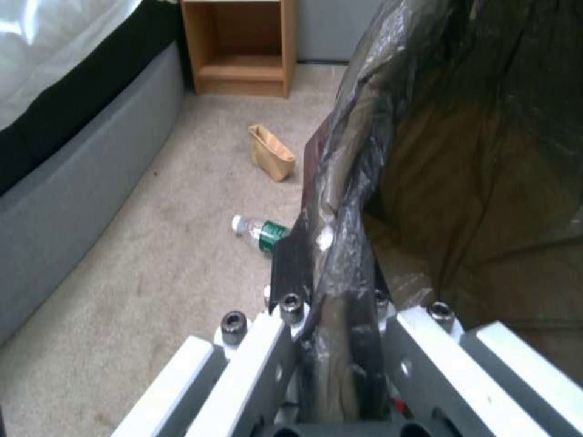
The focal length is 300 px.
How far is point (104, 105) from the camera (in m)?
0.762
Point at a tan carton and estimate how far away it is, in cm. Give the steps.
Location: (272, 151)
Endpoints: (249, 134), (291, 174)
Apparent size = sqrt((291 - 249)^2 + (174 - 134)^2) = 58 px
Real size ≈ 17.3 cm
Depth = focal length * real size / apparent size = 300 * 17.3 / 58 = 89.5 cm
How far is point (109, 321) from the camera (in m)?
0.618
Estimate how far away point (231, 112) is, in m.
1.123
